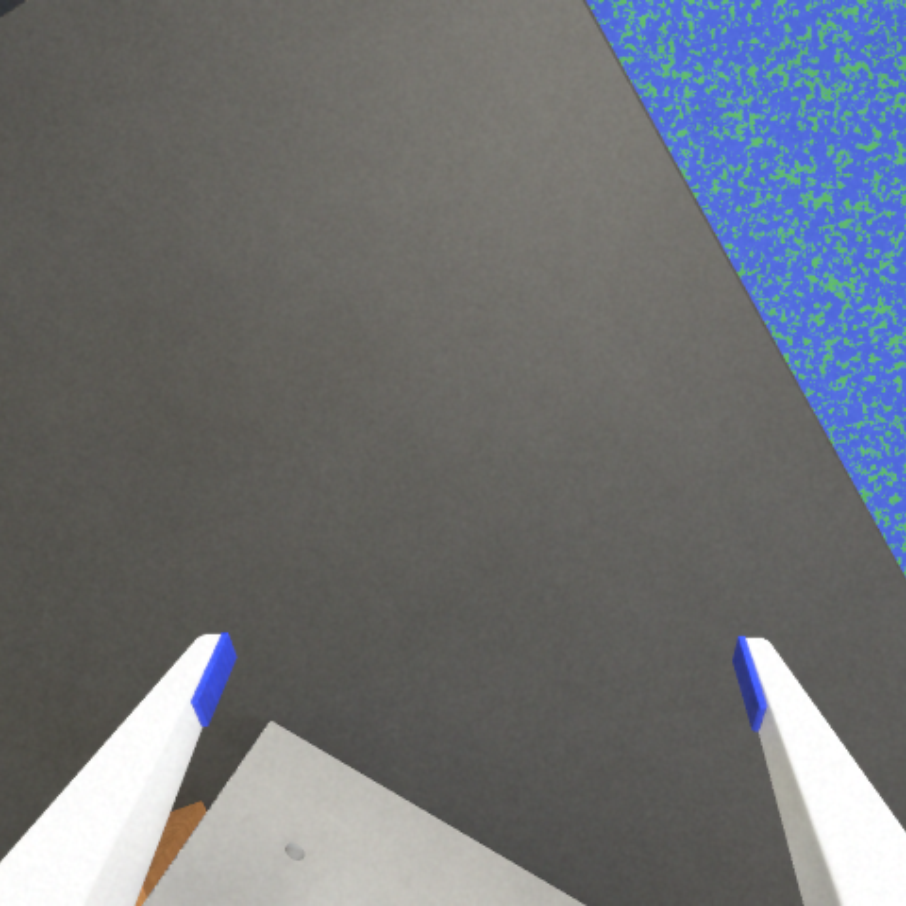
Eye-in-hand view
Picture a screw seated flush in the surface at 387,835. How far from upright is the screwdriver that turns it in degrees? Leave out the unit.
90
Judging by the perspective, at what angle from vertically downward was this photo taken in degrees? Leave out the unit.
8
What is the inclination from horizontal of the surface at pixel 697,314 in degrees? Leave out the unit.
0
